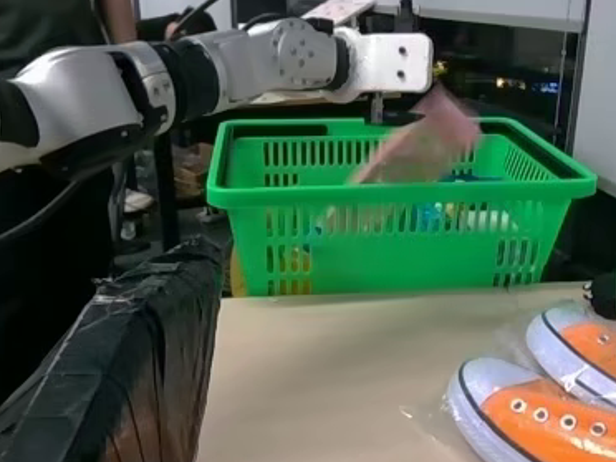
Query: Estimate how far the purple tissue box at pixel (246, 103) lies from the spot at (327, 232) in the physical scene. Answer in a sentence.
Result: I can't tell, because I don't see any purple tissue box.
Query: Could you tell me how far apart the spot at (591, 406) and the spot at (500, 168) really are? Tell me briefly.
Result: Approximately 0.481 meters.
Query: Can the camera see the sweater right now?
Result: no
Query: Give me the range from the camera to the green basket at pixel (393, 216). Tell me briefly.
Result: About 0.645 meters from the camera.
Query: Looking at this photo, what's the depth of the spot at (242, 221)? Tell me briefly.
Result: About 0.606 meters from the camera.
